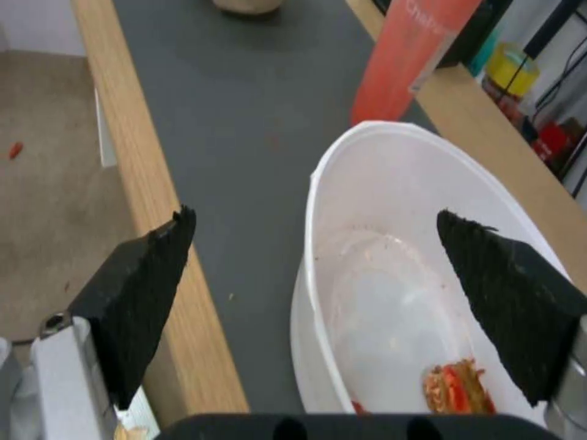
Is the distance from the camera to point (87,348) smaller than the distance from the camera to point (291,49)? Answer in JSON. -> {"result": true}
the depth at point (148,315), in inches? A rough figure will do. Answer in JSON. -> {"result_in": 3}
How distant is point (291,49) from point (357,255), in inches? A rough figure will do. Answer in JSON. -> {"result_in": 10}
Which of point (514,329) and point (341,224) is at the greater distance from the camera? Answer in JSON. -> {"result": "point (341,224)"}
